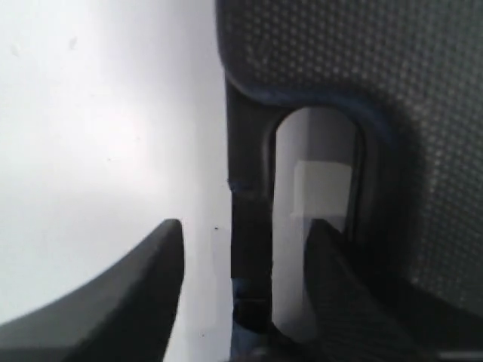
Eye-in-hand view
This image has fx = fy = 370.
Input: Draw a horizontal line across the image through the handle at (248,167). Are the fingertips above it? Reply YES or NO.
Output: NO
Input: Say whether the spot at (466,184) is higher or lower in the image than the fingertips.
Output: higher
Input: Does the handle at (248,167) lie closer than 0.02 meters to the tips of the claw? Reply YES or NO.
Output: NO
